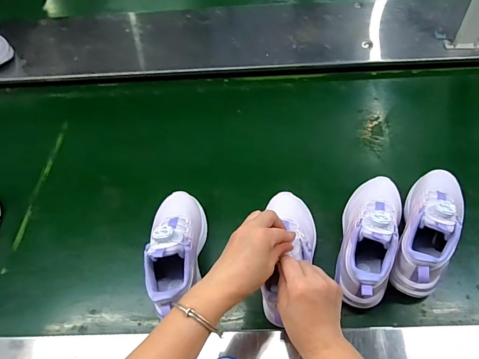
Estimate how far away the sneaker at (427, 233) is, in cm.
50.6
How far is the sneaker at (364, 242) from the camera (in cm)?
51.1
